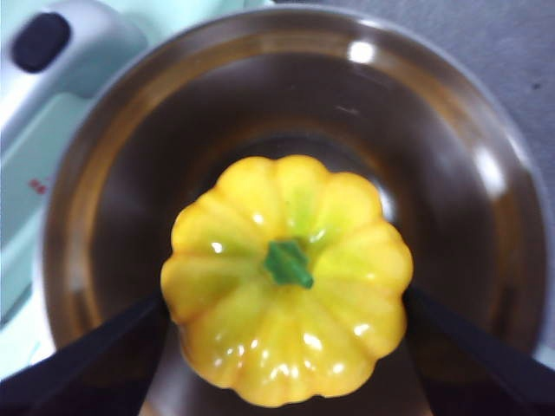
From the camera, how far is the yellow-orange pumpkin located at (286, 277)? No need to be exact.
around 10 cm
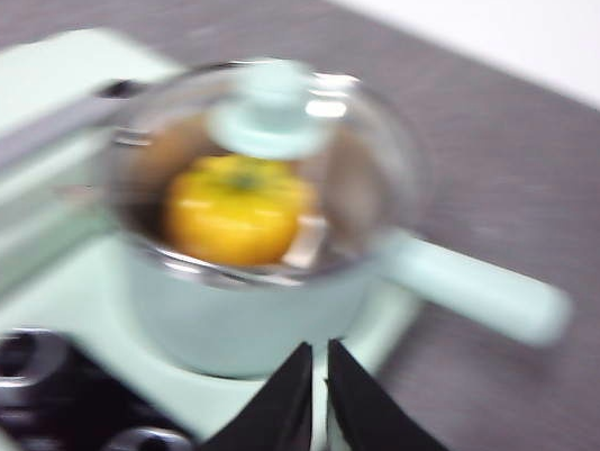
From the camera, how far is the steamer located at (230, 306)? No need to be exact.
around 22 cm
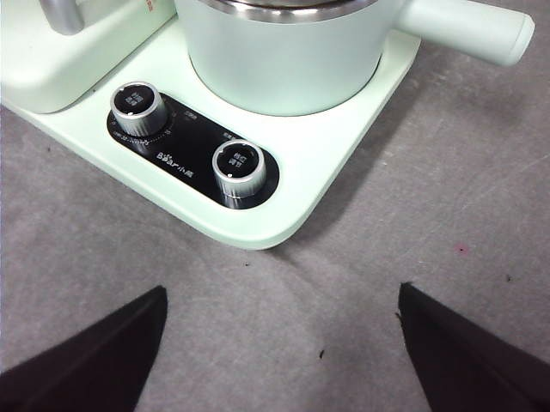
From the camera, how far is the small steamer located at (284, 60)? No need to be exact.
around 24 cm
